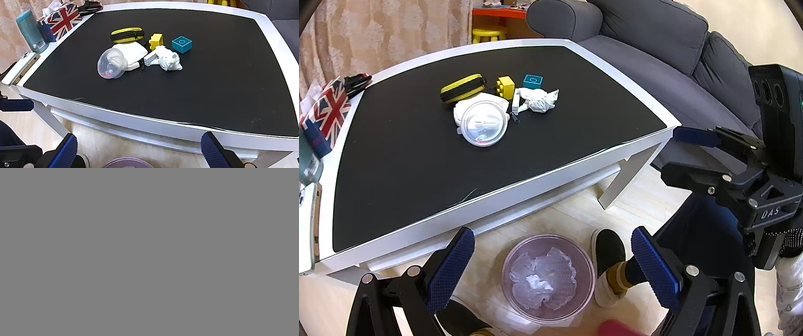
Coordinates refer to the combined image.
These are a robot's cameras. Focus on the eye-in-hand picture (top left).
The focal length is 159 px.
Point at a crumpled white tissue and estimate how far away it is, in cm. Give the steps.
Position in the image: (170, 60)
Opposite edges: (163, 69), (168, 49)
Apparent size = √((168 - 163)² + (69 - 49)²) = 21 px
True size ≈ 3.9 cm
Distance from the camera = focal length × true size / apparent size = 159 × 3.9 / 21 = 29.5 cm
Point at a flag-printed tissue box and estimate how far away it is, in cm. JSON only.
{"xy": [62, 21], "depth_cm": 49.8}
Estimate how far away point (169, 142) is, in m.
0.475
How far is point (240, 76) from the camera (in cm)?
26.0
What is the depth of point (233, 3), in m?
1.144
